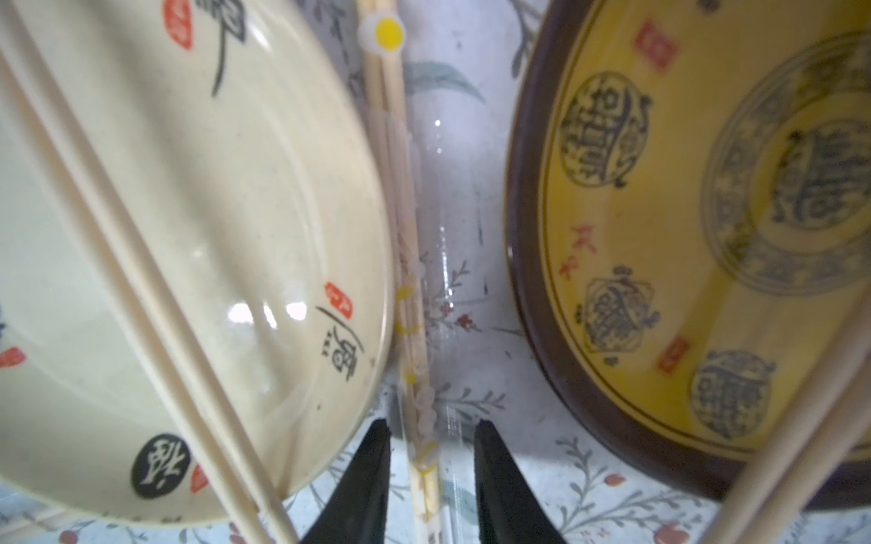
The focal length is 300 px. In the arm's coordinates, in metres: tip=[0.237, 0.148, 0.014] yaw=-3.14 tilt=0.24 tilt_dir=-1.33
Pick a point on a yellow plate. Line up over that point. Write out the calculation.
Yellow plate: pixel (691, 165)
Where the gripper would land: (434, 435)
Gap right in the picture: about 0.061 m
Gap up in the picture: about 0.077 m
Picture right, in the arm's axes = (cos(yaw), sin(yaw)) = (cos(-3.14), sin(-3.14)) = (-1.000, -0.002)
Picture up, in the arm's axes = (-sin(yaw), cos(yaw)) = (0.002, -1.000)
Move = gap right * picture right + gap up * picture up = 0.061 * (-1.000, -0.002) + 0.077 * (0.002, -1.000) = (-0.061, -0.077) m
Target = tip + move = (0.237, 0.148) + (-0.061, -0.077) = (0.176, 0.071) m
Length of the move = sqrt((-0.061)^2 + (-0.077)^2) = 0.098 m
Lined up before moving (within 0.02 m)? 0.098 >= 0.02, so no
